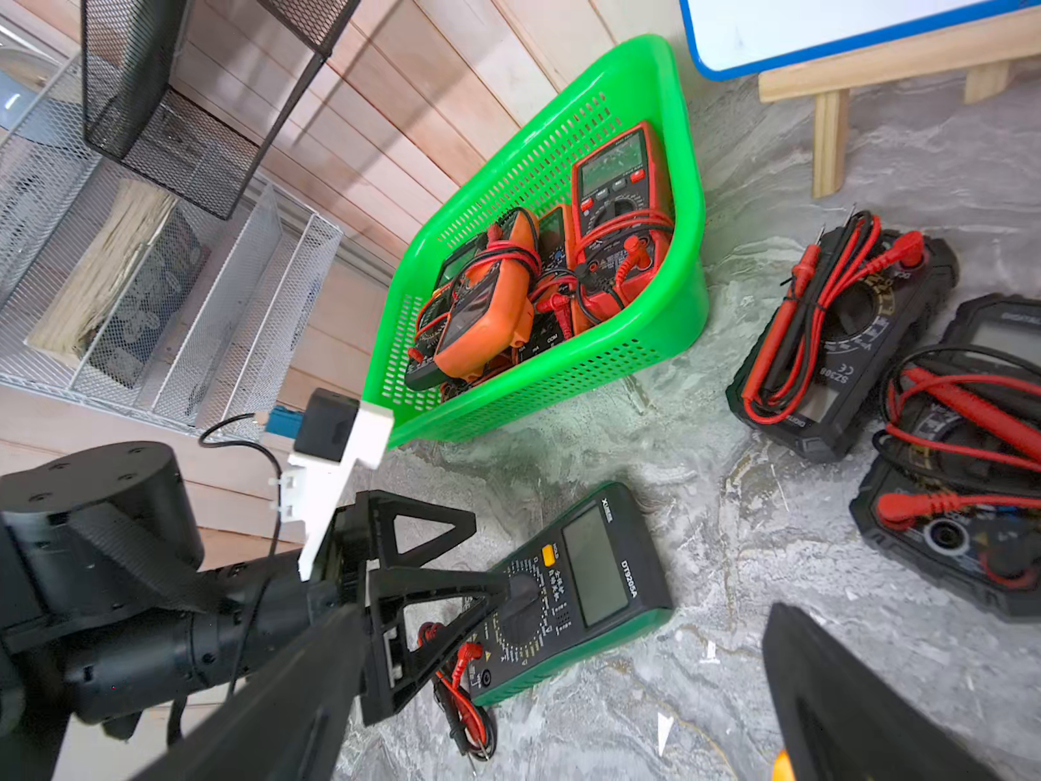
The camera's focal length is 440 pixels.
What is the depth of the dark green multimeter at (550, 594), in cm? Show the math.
Actual size ~ 8.3 cm
Endpoints: (527, 543), (581, 659)
Apparent size = sqrt((581 - 527)**2 + (659 - 543)**2) = 128 px
Depth = focal length * actual size / apparent size = 440 * 8.3 / 128 = 28.5 cm
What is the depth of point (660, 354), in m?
0.321
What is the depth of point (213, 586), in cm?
21.6
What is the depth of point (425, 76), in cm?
49.9
